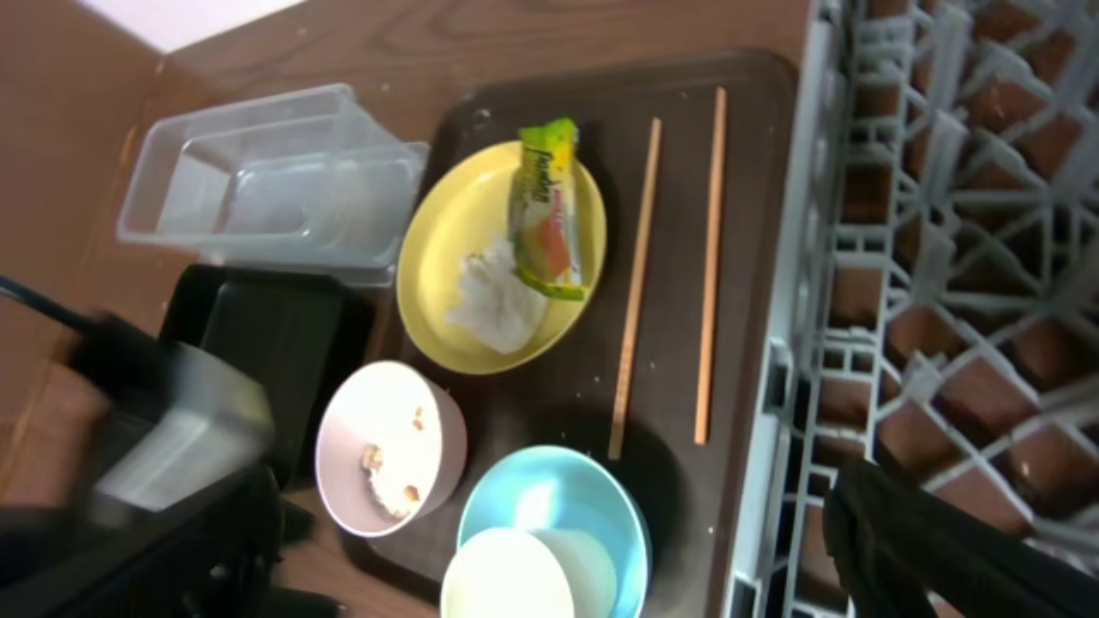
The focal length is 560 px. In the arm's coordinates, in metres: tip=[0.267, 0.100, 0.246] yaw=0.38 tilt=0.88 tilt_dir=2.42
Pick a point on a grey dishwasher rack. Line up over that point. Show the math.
Grey dishwasher rack: pixel (794, 344)
Where the gripper would land: (732, 504)
Gap right in the picture ≈ 0.030 m
Gap up in the picture ≈ 0.067 m
Picture right, in the arm's axes = (cos(yaw), sin(yaw)) = (cos(0.38), sin(0.38)) = (0.929, 0.371)
Picture up, in the arm's axes = (-sin(yaw), cos(yaw)) = (-0.371, 0.929)
Move = gap right × picture right + gap up × picture up = 0.030 × (0.929, 0.371) + 0.067 × (-0.371, 0.929) = (0.003, 0.073) m
Target = tip + move = (0.267, 0.100) + (0.003, 0.073) = (0.270, 0.173) m
Length of the move = √(0.003² + 0.073²) = 0.073 m
Lined up before moving (within 0.02 m)? 0.073 ≥ 0.02, so no
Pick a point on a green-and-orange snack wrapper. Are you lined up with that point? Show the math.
Green-and-orange snack wrapper: pixel (550, 205)
Where the gripper would land: (732, 504)
Gap right in the picture ≈ -0.118 m
Gap up in the picture ≈ 0.199 m
Picture right, in the arm's axes = (cos(yaw), sin(yaw)) = (cos(0.38), sin(0.38)) = (0.929, 0.371)
Picture up, in the arm's axes = (-sin(yaw), cos(yaw)) = (-0.371, 0.929)
Move = gap right × picture right + gap up × picture up = -0.118 × (0.929, 0.371) + 0.199 × (-0.371, 0.929) = (-0.183, 0.141) m
Target = tip + move = (0.267, 0.100) + (-0.183, 0.141) = (0.084, 0.241) m
Length of the move = √((-0.183)² + 0.141²) = 0.231 m
Lined up (within 0.02 m)? 0.231 ≥ 0.02, so no
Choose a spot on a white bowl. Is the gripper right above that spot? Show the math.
White bowl: pixel (344, 428)
Where the gripper would land: (732, 504)
Gap right in the picture ≈ -0.298 m
Gap up in the picture ≈ 0.054 m
Picture right, in the arm's axes = (cos(yaw), sin(yaw)) = (cos(0.38), sin(0.38)) = (0.929, 0.371)
Picture up, in the arm's axes = (-sin(yaw), cos(yaw)) = (-0.371, 0.929)
Move = gap right × picture right + gap up × picture up = -0.298 × (0.929, 0.371) + 0.054 × (-0.371, 0.929) = (-0.297, -0.060) m
Target = tip + move = (0.267, 0.100) + (-0.297, -0.060) = (-0.030, 0.040) m
Length of the move = √((-0.297)² + (-0.060)²) = 0.303 m
Lined up (within 0.02 m)? 0.303 ≥ 0.02, so no
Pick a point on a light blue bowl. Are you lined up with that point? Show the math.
Light blue bowl: pixel (584, 498)
Where the gripper would land: (732, 504)
Gap right in the picture ≈ -0.103 m
Gap up in the picture ≈ 0.003 m
Picture right, in the arm's axes = (cos(yaw), sin(yaw)) = (cos(0.38), sin(0.38)) = (0.929, 0.371)
Picture up, in the arm's axes = (-sin(yaw), cos(yaw)) = (-0.371, 0.929)
Move = gap right × picture right + gap up × picture up = -0.103 × (0.929, 0.371) + 0.003 × (-0.371, 0.929) = (-0.097, -0.035) m
Target = tip + move = (0.267, 0.100) + (-0.097, -0.035) = (0.170, 0.065) m
Length of the move = √((-0.097)² + (-0.035)²) = 0.103 m
Lined up (within 0.02 m)? 0.103 ≥ 0.02, so no
